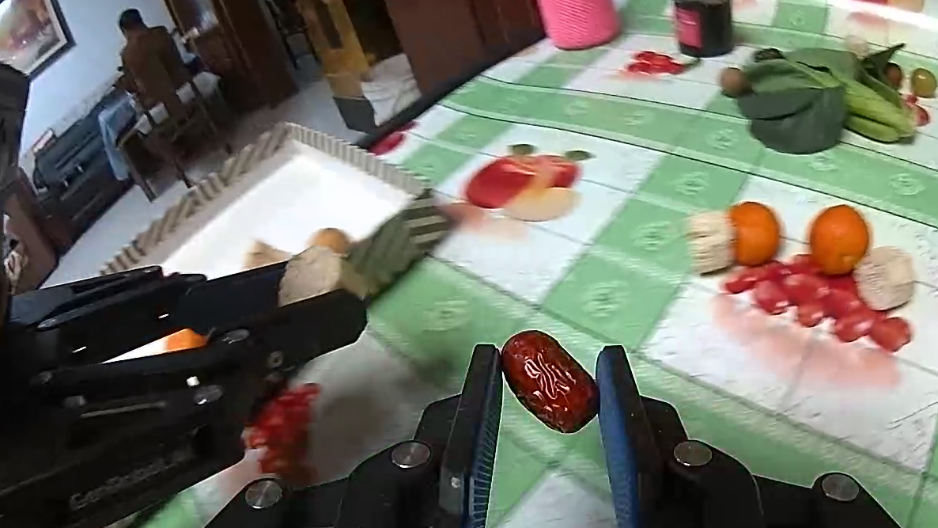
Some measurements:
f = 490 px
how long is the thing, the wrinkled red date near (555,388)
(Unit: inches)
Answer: 1.1 inches
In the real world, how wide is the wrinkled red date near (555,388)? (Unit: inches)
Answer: 0.6 inches
